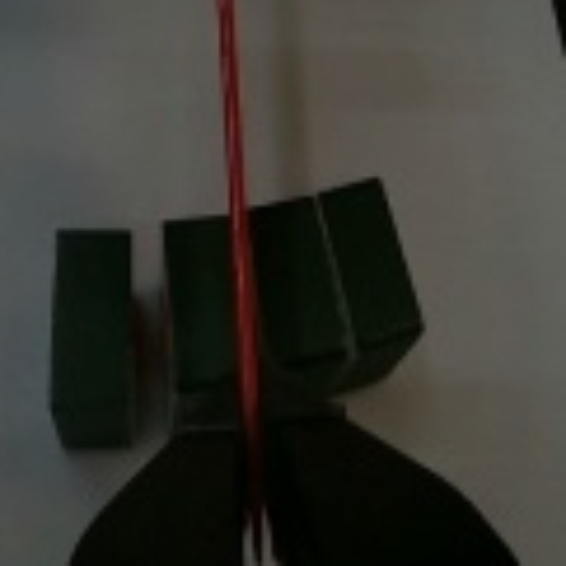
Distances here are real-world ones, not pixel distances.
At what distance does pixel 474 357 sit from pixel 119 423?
0.356 feet

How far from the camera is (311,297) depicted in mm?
178

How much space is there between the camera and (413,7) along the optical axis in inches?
10.44

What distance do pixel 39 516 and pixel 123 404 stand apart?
0.043 meters

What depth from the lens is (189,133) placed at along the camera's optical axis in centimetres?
23.7

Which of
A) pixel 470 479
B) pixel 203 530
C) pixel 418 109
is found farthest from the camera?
pixel 418 109

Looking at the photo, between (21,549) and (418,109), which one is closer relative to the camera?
(21,549)

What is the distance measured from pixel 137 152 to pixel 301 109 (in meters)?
0.056

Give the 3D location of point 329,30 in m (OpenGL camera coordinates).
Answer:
(0.016, 0.067, -0.257)

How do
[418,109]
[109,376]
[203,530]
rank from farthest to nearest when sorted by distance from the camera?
[418,109]
[109,376]
[203,530]

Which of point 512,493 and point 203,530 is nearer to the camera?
point 203,530

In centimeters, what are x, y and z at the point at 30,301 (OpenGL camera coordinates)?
(-7.6, -0.4, -21.1)

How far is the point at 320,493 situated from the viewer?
92 millimetres

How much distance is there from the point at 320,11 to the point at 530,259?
0.318 ft

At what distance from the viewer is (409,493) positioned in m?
0.091

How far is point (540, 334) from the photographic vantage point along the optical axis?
0.749 feet

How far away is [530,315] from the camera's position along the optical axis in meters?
0.230

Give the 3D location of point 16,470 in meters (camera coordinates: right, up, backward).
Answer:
(-0.074, -0.039, -0.195)

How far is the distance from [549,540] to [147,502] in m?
0.153

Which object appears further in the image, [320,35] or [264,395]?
[320,35]

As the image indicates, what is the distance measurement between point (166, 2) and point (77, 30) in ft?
0.105

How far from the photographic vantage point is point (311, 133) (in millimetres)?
242

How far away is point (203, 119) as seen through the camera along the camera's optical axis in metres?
0.239
